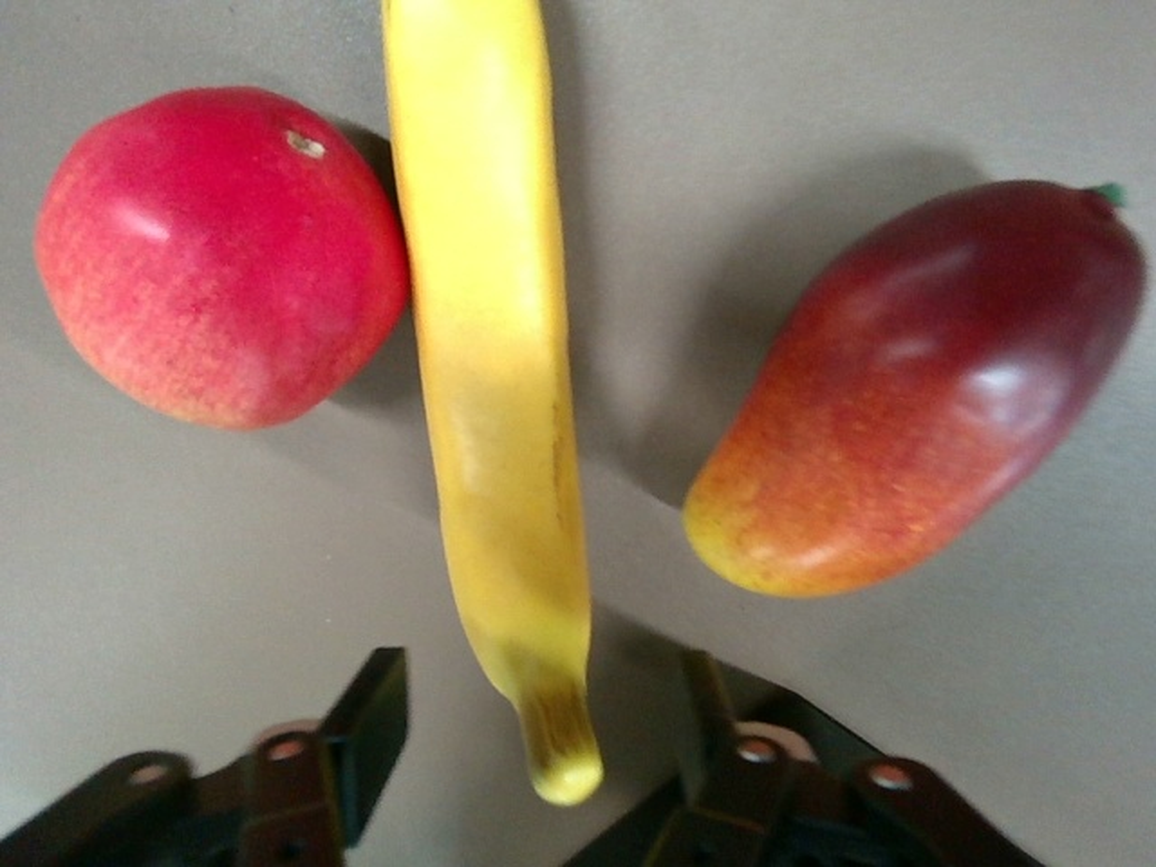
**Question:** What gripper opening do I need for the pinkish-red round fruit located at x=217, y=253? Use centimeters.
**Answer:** 7.5cm

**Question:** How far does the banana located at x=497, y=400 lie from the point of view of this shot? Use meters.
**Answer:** 0.175m

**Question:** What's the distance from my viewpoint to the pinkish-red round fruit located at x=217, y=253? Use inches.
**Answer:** 5.5in

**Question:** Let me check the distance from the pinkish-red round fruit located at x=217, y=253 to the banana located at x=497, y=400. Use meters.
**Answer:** 0.069m

